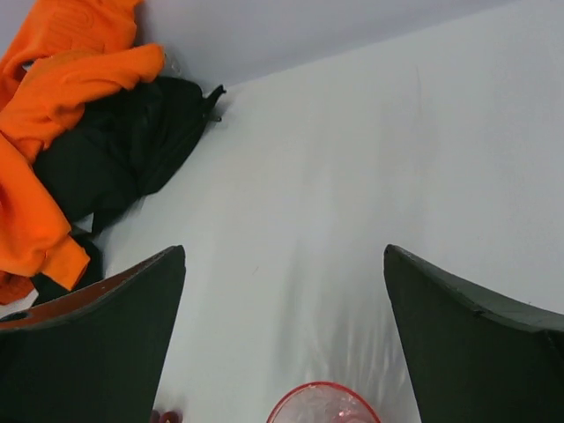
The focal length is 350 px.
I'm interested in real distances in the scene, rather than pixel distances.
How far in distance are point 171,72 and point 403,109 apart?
45.7 centimetres

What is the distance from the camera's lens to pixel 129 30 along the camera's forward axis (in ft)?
1.896

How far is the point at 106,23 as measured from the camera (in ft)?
1.827

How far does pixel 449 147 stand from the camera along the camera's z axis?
387 millimetres

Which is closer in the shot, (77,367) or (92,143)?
(77,367)

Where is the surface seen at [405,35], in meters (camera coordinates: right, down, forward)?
(0.187, -0.279, 0.534)

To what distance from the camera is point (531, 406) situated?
64 mm

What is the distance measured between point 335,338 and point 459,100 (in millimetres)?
319

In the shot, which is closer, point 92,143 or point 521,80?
point 521,80

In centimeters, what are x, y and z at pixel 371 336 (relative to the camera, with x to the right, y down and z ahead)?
(7.8, 11.2, 31.4)

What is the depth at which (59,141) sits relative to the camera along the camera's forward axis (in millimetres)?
511

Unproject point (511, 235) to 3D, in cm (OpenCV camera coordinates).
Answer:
(20.4, 2.0, 30.9)

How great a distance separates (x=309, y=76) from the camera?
0.579 m

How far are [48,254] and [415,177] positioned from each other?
18.63 inches

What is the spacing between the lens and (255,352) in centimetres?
35.3

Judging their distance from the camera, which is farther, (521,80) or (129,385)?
(521,80)

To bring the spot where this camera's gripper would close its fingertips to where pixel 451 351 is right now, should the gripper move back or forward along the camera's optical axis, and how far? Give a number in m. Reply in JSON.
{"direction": "back", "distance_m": 0.060}

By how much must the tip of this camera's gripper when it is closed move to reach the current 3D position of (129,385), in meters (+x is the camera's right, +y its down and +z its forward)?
(-0.043, 0.032, -0.053)

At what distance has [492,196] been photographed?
1.102ft

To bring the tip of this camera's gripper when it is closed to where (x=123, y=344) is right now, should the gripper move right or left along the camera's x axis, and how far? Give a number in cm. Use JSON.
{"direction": "left", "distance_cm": 4.3}

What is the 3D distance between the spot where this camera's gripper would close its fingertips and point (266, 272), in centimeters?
25.6

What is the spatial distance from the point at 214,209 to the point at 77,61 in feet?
1.047

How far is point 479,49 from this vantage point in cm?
45.0

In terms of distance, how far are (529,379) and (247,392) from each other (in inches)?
12.54

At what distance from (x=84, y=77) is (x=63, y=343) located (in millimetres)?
573

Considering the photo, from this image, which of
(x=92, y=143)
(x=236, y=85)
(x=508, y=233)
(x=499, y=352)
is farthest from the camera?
(x=236, y=85)

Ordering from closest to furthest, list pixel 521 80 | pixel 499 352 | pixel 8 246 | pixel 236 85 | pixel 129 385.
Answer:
1. pixel 499 352
2. pixel 129 385
3. pixel 521 80
4. pixel 8 246
5. pixel 236 85
